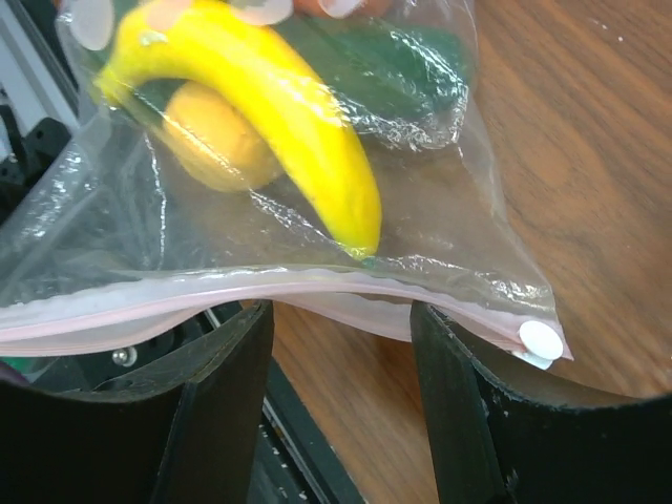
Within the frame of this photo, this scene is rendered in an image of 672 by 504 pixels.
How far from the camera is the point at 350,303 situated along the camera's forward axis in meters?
0.19

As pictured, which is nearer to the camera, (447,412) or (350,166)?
(447,412)

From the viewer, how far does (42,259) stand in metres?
0.22

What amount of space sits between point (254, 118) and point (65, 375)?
8.46 inches

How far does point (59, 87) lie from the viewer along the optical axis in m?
0.31

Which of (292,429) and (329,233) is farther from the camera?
(292,429)

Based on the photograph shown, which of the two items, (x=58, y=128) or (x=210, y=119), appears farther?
(x=58, y=128)

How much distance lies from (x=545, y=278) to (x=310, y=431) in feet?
0.47

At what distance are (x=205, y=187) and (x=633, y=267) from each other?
0.663ft

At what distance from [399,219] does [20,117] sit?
31.5cm

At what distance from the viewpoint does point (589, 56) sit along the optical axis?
0.652 ft

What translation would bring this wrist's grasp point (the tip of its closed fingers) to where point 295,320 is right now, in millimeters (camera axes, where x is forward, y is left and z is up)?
(80, 26, -17)

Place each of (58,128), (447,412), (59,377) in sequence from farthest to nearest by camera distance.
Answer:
(58,128)
(59,377)
(447,412)

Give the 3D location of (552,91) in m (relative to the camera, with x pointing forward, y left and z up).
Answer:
(0.202, -0.103, 0.082)

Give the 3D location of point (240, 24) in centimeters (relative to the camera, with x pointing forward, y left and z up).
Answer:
(16.1, 4.1, 9.2)

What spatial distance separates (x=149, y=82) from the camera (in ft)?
0.61

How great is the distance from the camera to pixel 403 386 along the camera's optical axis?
20.7 cm

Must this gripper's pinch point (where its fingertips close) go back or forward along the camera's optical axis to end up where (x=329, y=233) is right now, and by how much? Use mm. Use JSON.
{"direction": "forward", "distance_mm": 31}

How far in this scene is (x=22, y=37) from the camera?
329mm

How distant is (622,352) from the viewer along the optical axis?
0.18m

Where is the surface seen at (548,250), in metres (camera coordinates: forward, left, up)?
(0.194, -0.097, 0.004)

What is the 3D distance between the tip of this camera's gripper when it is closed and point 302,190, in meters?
0.05

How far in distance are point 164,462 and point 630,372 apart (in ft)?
0.63

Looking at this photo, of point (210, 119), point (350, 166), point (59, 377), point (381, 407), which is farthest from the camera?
point (59, 377)

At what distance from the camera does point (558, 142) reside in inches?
7.81

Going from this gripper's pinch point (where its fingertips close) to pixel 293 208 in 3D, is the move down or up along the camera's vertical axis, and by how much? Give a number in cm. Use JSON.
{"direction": "up", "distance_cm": 4.1}

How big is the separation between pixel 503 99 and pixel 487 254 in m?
0.08
